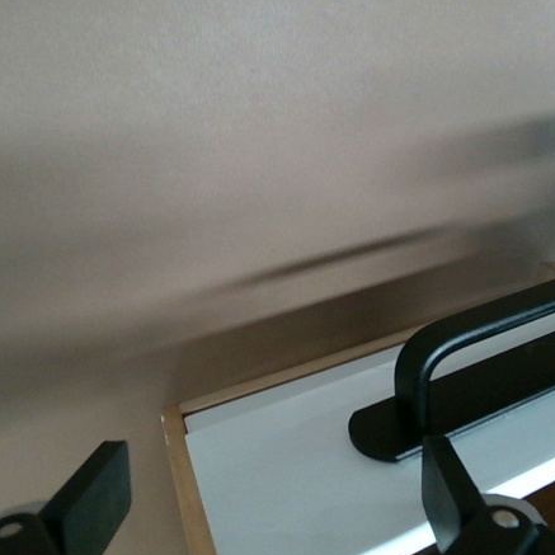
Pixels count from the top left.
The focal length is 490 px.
Left of the end effector or right of it, where's the handle seen at (443, 338)? -> right
To get the handle seen at (443, 338) straight ahead of the gripper, up or down in its camera view? -> up
I need the approach-axis distance from the fingertips to the handle seen at (443, 338). In inches, please. A rough figure will do. Write numbers in words. -> three inches
